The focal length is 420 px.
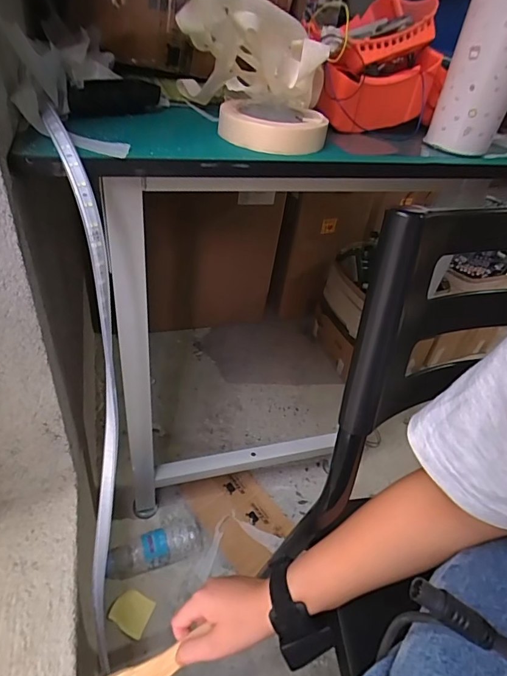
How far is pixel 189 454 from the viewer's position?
39.40 inches

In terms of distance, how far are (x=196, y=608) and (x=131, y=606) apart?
1.382ft

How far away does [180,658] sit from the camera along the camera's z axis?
0.40m

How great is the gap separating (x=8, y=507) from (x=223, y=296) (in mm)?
843

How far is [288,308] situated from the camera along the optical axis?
1.41m

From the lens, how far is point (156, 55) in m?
0.57

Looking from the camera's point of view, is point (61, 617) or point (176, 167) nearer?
point (176, 167)

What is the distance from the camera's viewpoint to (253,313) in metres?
1.36

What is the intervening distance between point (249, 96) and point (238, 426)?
31.40 inches

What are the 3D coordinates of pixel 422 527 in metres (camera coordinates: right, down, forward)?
(0.128, 0.143, 0.332)

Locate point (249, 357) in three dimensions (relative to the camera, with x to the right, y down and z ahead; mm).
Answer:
(-13, 56, 1261)

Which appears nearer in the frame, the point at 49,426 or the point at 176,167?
the point at 176,167

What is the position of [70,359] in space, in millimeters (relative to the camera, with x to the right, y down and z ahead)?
(-267, 31, 612)

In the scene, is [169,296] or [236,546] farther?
[169,296]

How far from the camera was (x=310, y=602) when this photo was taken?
1.267 ft

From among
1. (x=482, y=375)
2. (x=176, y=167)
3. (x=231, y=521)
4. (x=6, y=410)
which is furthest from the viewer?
(x=231, y=521)

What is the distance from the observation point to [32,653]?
17.31 inches

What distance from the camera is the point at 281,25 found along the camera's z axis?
38.4cm

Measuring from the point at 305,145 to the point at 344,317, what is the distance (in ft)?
2.39

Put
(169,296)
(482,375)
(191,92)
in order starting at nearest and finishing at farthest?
(482,375), (191,92), (169,296)

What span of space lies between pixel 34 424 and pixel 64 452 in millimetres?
67

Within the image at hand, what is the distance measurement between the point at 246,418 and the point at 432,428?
0.82m

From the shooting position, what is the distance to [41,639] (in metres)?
0.45
